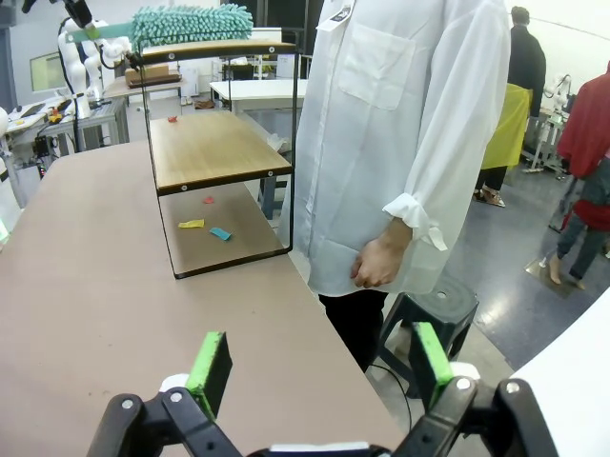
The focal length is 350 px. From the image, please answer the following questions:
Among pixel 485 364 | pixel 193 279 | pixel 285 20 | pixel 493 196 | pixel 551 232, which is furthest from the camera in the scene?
pixel 285 20

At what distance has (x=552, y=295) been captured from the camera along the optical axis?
1725 millimetres

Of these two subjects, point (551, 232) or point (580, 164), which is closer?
point (580, 164)

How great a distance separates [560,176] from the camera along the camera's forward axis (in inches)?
140.73

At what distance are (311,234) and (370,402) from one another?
0.42m

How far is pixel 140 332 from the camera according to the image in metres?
0.43

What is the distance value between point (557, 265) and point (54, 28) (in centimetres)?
704.9

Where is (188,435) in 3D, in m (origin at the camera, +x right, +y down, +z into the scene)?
(-0.032, 0.053, 0.078)

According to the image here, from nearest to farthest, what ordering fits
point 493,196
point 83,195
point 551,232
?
point 83,195 < point 551,232 < point 493,196

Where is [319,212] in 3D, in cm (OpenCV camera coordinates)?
(2.9, -5.1, 69.5)

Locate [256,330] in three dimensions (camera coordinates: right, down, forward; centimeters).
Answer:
(-6.6, 12.7, 45.4)

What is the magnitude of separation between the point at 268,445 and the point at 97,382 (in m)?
0.23

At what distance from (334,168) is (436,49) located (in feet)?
0.95

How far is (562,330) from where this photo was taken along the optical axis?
148.1cm

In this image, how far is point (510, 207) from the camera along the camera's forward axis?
268.8cm

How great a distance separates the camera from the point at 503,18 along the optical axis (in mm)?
382

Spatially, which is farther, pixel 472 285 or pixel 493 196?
pixel 493 196

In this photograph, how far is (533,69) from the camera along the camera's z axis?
2.11m

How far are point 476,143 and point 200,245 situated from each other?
0.51m

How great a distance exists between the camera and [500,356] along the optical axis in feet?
4.54

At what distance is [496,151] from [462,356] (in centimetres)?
208.6

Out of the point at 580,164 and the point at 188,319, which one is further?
the point at 580,164

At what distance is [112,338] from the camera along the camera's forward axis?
1.355ft
